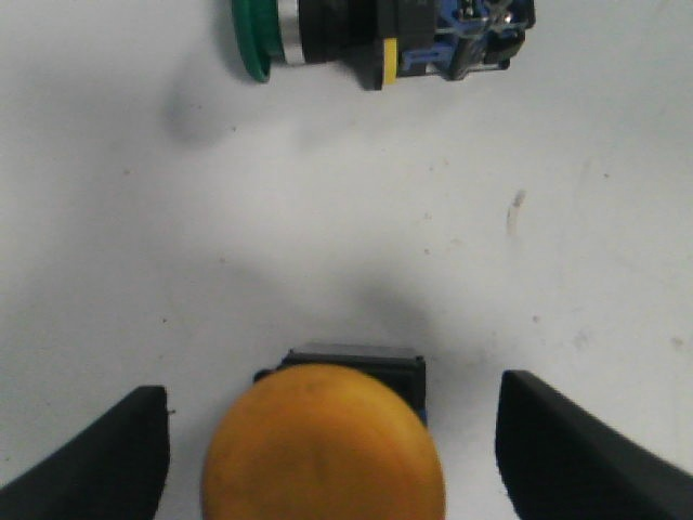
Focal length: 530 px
Taking 2.6 in as the threshold, is the yellow button @ (324,454) beyond it from the camera? Write 1 for yes and 0 for no.
Answer:
1
Distance of the surface at (498,303) from the lens? Use a full sentence.
Answer:
The distance between the lens and the surface at (498,303) is 6.7 in.
Determine the distance from the yellow button @ (324,454) to the surface at (29,217). Use a full sentence.
Answer:
The distance from the yellow button @ (324,454) to the surface at (29,217) is 5.6 in.
